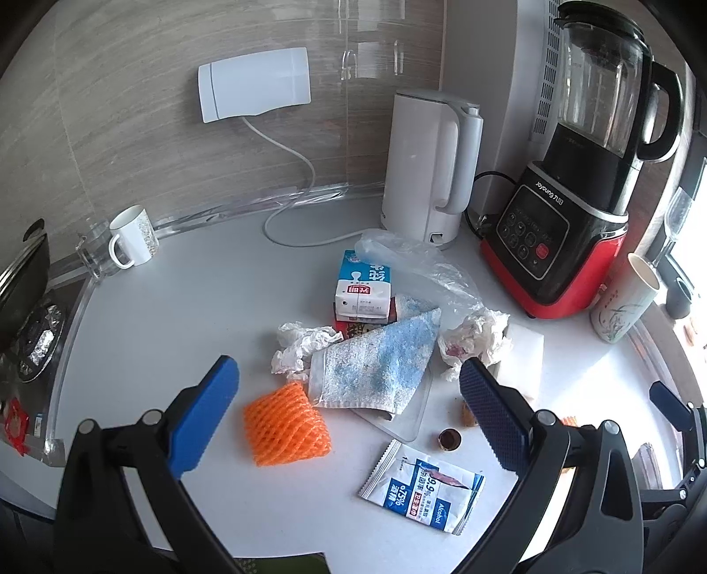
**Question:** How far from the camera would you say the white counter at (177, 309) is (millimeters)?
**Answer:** 358 millimeters

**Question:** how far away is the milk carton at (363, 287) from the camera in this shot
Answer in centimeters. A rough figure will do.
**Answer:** 32 centimeters

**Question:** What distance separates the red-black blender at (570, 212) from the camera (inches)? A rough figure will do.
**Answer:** 10 inches

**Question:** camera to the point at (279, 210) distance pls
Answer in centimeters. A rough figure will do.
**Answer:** 54 centimeters

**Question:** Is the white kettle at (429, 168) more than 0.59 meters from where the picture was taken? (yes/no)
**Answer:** no

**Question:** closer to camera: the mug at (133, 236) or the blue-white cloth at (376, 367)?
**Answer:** the blue-white cloth

